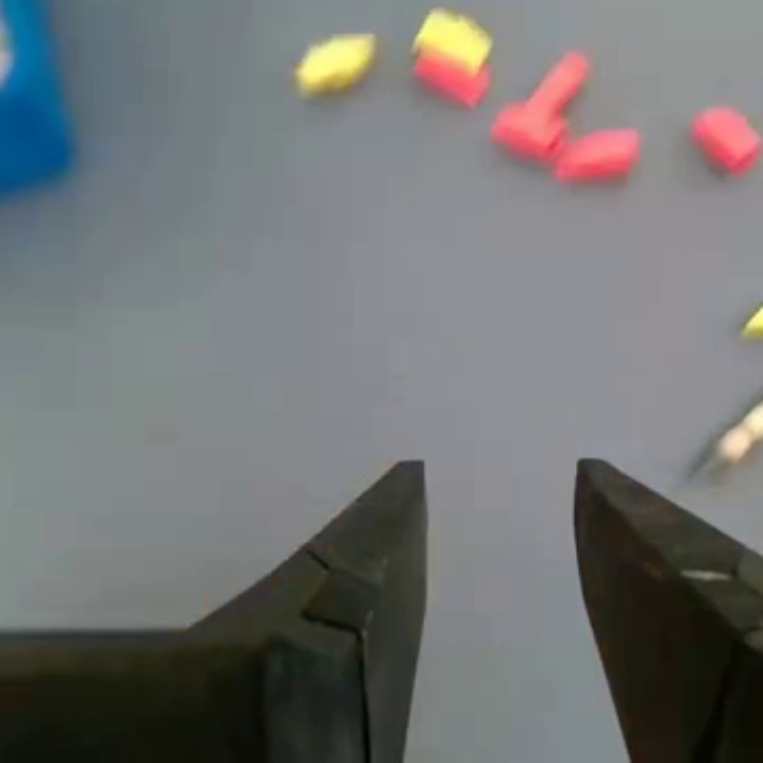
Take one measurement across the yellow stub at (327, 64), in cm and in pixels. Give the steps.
Real size ≈ 2.8 cm
Edge pixels: (294, 72), (373, 55)
Apparent size = √((373 − 294)² + (72 − 55)²) = 81 px
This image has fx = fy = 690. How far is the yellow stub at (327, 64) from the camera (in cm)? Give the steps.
Distance = focal length × real size ÷ apparent size = 690 × 2.8 ÷ 81 = 23.9 cm
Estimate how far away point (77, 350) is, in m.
0.22
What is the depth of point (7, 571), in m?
0.20
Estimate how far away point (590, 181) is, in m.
0.24
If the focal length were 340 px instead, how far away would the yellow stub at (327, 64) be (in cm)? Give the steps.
Distance = focal length × real size ÷ apparent size = 340 × 2.8 ÷ 81 = 11.8 cm
